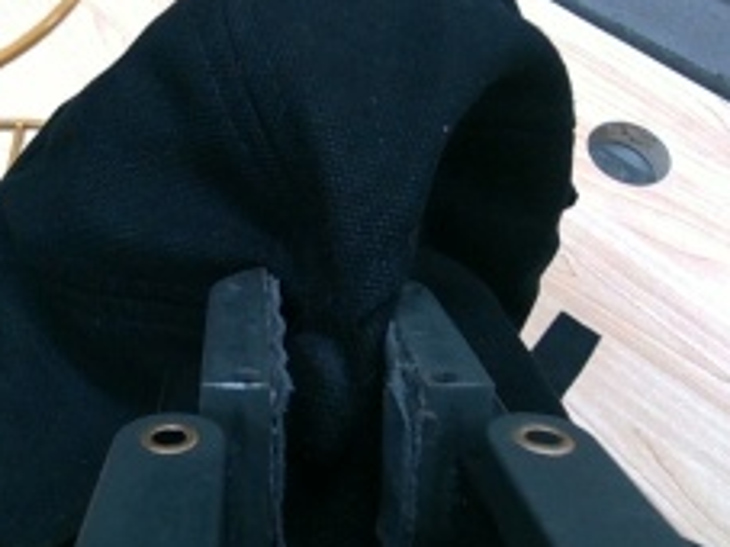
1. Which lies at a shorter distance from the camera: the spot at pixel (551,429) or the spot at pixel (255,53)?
the spot at pixel (551,429)
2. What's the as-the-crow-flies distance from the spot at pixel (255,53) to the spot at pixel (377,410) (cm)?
6.0 centimeters
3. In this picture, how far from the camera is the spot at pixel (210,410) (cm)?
7.7 centimeters
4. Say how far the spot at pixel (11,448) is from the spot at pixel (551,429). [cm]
12.6 centimeters
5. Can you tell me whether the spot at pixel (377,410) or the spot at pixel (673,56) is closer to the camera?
the spot at pixel (377,410)
